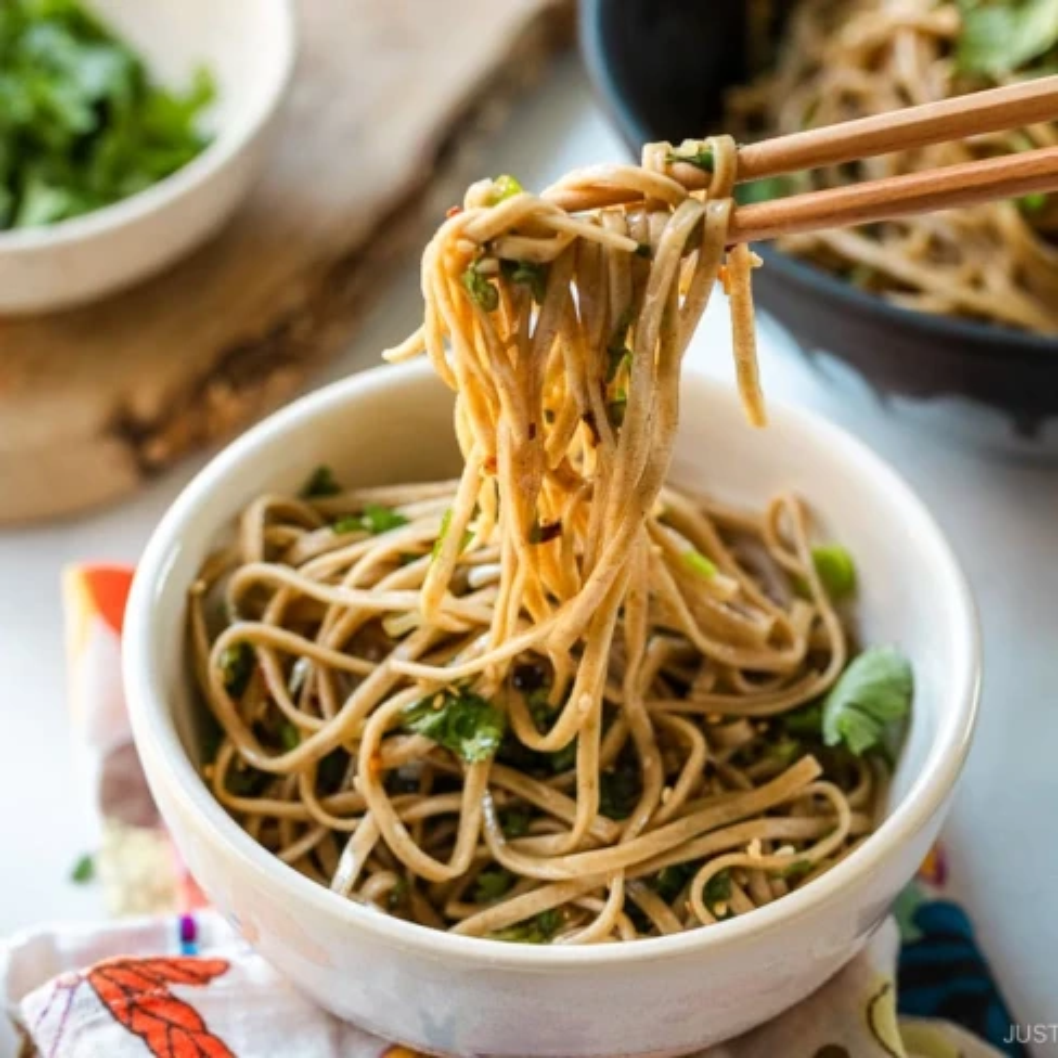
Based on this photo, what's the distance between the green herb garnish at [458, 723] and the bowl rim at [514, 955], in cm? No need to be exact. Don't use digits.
six centimetres
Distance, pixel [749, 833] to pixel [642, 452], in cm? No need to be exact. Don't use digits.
eight centimetres
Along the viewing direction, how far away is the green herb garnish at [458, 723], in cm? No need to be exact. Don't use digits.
forty-three centimetres
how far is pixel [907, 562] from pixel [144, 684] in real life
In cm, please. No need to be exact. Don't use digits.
fourteen centimetres
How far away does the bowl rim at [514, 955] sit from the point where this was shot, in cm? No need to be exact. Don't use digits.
thirty-eight centimetres
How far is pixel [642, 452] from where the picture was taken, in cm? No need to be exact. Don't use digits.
forty centimetres
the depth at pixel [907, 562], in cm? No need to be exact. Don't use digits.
forty-five centimetres
